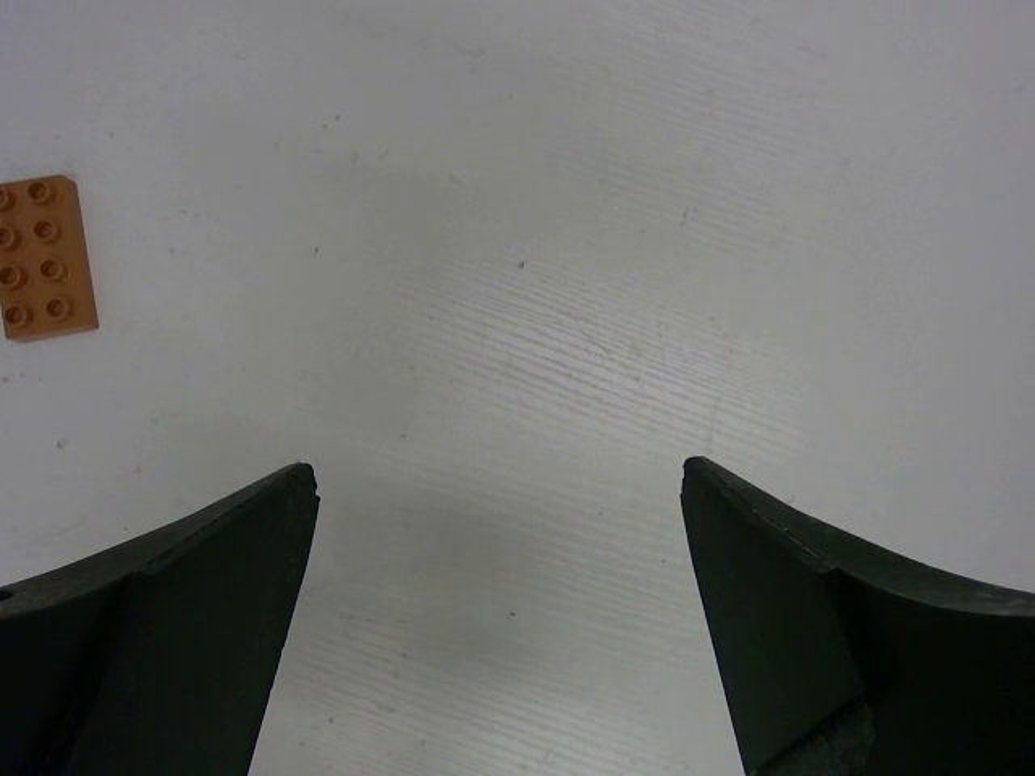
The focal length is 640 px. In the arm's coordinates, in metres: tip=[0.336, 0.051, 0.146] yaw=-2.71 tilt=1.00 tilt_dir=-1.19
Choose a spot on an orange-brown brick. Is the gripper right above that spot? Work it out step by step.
Orange-brown brick: pixel (44, 267)
Where the gripper would land: (491, 475)
Offset right in the image ~ -0.178 m
Offset up in the image ~ 0.085 m
Image right, in the arm's axes = (cos(yaw), sin(yaw)) = (cos(-2.71), sin(-2.71)) = (-0.908, -0.418)
Image up, in the arm's axes = (-sin(yaw), cos(yaw)) = (0.418, -0.908)
Move = offset right * image right + offset up * image up = -0.178 * (-0.908, -0.418) + 0.085 * (0.418, -0.908) = (0.197, -0.003) m
Target = tip + move = (0.336, 0.051) + (0.197, -0.003) = (0.533, 0.048) m
Length of the move = sqrt(0.197**2 + (-0.003)**2) = 0.197 m
Lined up (within 0.02 m)? 0.197 >= 0.02, so no
